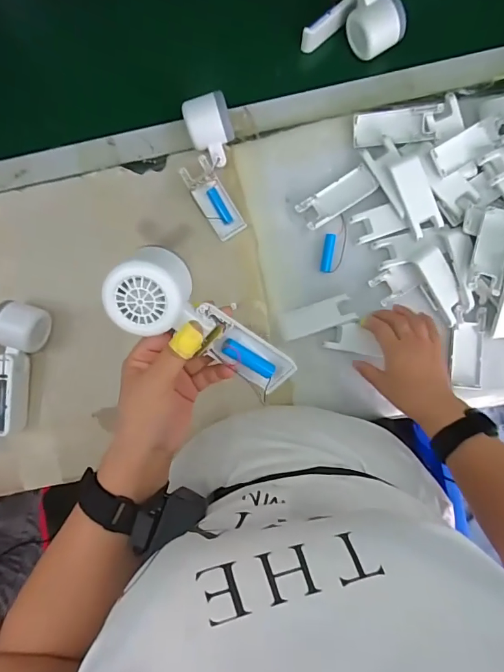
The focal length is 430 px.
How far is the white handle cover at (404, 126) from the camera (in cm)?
54.2
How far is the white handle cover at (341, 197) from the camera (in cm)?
56.0
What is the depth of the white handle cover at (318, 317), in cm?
56.6
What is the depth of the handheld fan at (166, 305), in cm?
34.7
